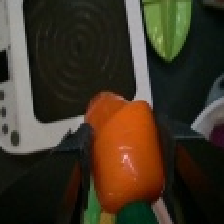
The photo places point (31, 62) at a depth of 0.340 m.
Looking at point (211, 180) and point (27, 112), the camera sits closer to point (211, 180).
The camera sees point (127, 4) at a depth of 0.329 m.
